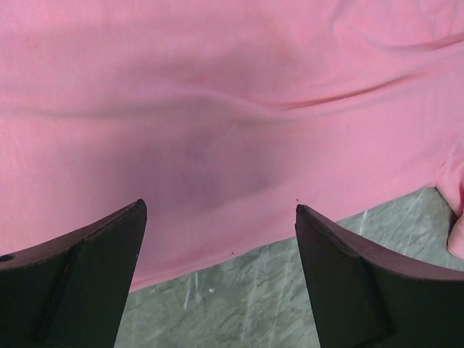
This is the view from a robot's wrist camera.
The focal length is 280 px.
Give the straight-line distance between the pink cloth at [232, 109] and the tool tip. roughly 6.9 cm
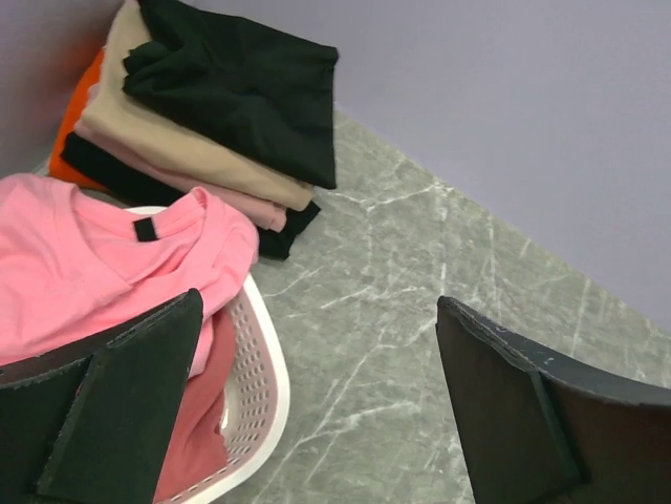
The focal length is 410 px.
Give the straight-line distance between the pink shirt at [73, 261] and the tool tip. roughly 21.8 cm
